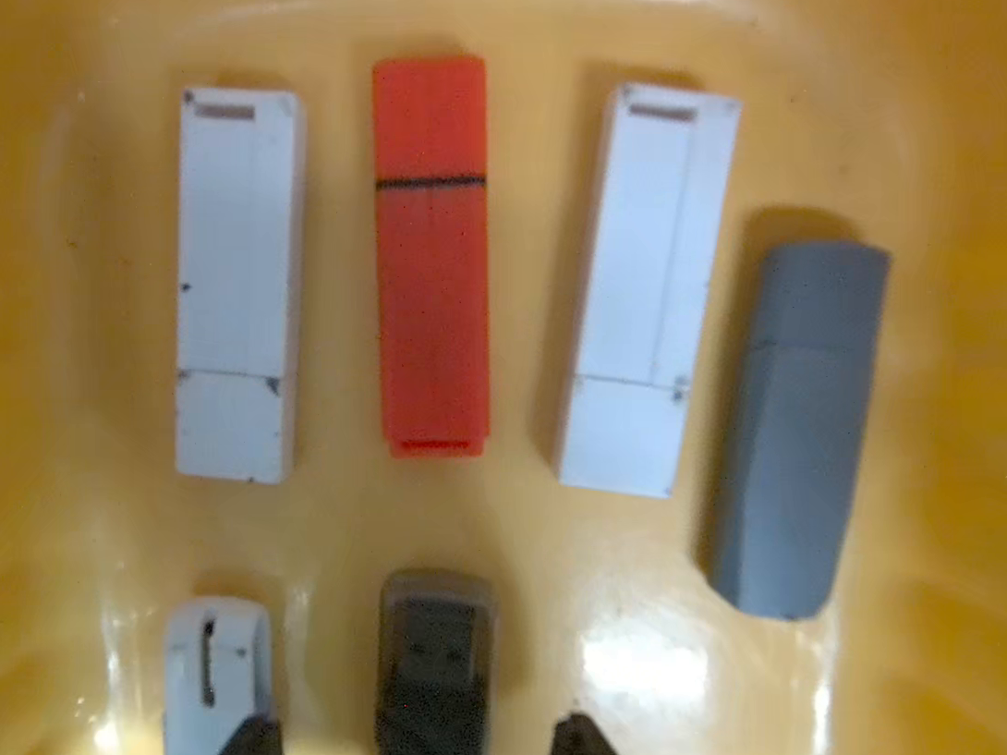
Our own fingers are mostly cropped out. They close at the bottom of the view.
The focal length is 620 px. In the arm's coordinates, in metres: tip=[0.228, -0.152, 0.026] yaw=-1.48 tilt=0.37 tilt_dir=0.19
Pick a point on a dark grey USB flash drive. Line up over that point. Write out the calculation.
Dark grey USB flash drive: pixel (433, 727)
Going straight down, the gripper lands at: (432, 724)
Gap right in the image ≈ 0.000 m
Gap up in the image ≈ 0.000 m
Image right, in the arm's axes = (cos(yaw), sin(yaw)) = (cos(-1.48), sin(-1.48)) = (0.091, -0.996)
Image up, in the arm's axes = (-sin(yaw), cos(yaw)) = (0.996, 0.091)
Move = gap right * image right + gap up * image up = 0.000 * (0.091, -0.996) + 0.000 * (0.996, 0.091) = (0.000, 0.000) m
New position = tip + move = (0.228, -0.152) + (0.000, 0.000) = (0.228, -0.152) m
Length of the move = sqrt(0.000^2 + 0.000^2) = 0.000 m
Lined up before the move (within 0.02 m)? 0.000 < 0.02, so yes
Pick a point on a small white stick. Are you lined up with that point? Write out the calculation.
Small white stick: pixel (209, 671)
Going straight down, the gripper lands at: (432, 724)
Gap right in the image ≈ -0.038 m
Gap up in the image ≈ 0.006 m
Image right, in the arm's axes = (cos(yaw), sin(yaw)) = (cos(-1.48), sin(-1.48)) = (0.091, -0.996)
Image up, in the arm's axes = (-sin(yaw), cos(yaw)) = (0.996, 0.091)
Move = gap right * image right + gap up * image up = -0.038 * (0.091, -0.996) + 0.006 * (0.996, 0.091) = (0.003, 0.038) m
New position = tip + move = (0.228, -0.152) + (0.003, 0.038) = (0.231, -0.114) m
Length of the move = sqrt(0.003^2 + 0.038^2) = 0.038 m
Lined up (within 0.02 m)? 0.038 >= 0.02, so no
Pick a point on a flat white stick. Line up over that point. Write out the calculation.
Flat white stick: pixel (241, 287)
Going straight down, the gripper lands at: (432, 724)
Gap right in the image ≈ -0.029 m
Gap up in the image ≈ 0.065 m
Image right, in the arm's axes = (cos(yaw), sin(yaw)) = (cos(-1.48), sin(-1.48)) = (0.091, -0.996)
Image up, in the arm's axes = (-sin(yaw), cos(yaw)) = (0.996, 0.091)
Move = gap right * image right + gap up * image up = -0.029 * (0.091, -0.996) + 0.065 * (0.996, 0.091) = (0.062, 0.035) m
New position = tip + move = (0.228, -0.152) + (0.062, 0.035) = (0.290, -0.117) m
Length of the move = sqrt(0.062^2 + 0.035^2) = 0.071 m
Lined up before the move (within 0.02 m)? 0.071 >= 0.02, so no
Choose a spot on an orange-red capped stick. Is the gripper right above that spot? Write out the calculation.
Orange-red capped stick: pixel (433, 260)
Going straight down, the gripper lands at: (432, 724)
Gap right in the image ≈ 0.000 m
Gap up in the image ≈ 0.069 m
Image right, in the arm's axes = (cos(yaw), sin(yaw)) = (cos(-1.48), sin(-1.48)) = (0.091, -0.996)
Image up, in the arm's axes = (-sin(yaw), cos(yaw)) = (0.996, 0.091)
Move = gap right * image right + gap up * image up = 0.000 * (0.091, -0.996) + 0.069 * (0.996, 0.091) = (0.069, 0.006) m
New position = tip + move = (0.228, -0.152) + (0.069, 0.006) = (0.297, -0.146) m
Length of the move = sqrt(0.069^2 + 0.006^2) = 0.069 m
Lined up (within 0.02 m)? 0.069 >= 0.02, so no
